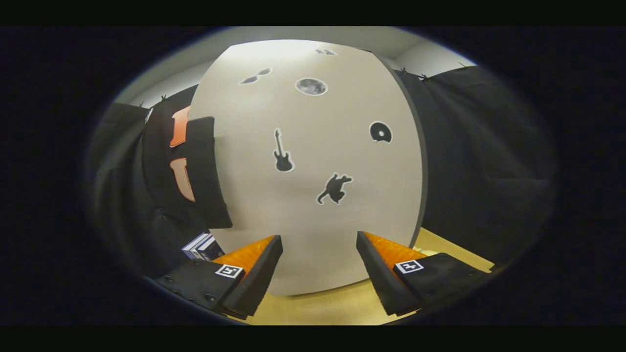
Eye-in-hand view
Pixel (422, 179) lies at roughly 27.9 centimetres from the camera.
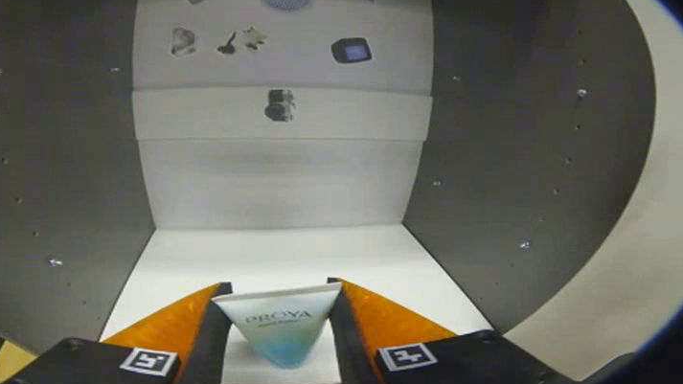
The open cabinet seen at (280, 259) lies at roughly 35.6 centimetres from the camera.
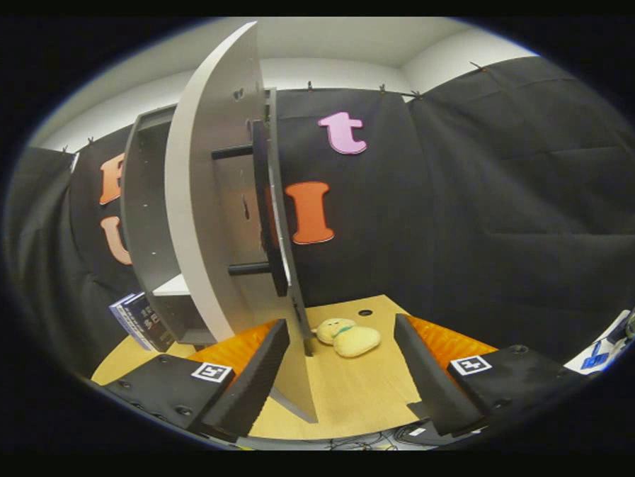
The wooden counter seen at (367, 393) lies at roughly 45.3 centimetres from the camera.
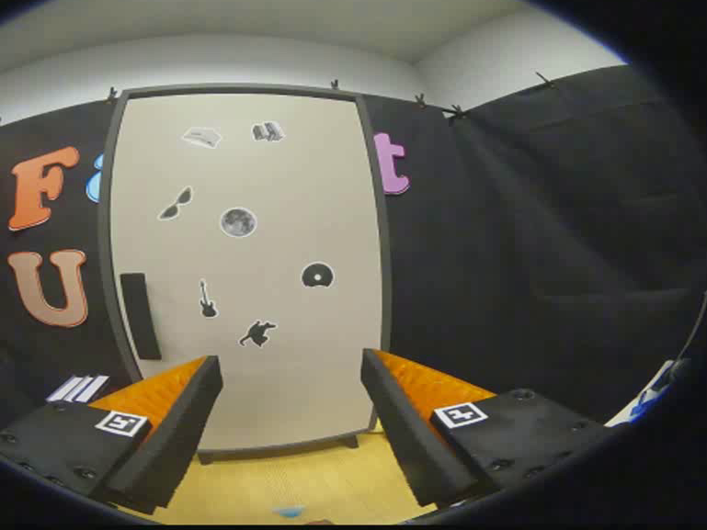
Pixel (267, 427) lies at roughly 41.9 centimetres from the camera.
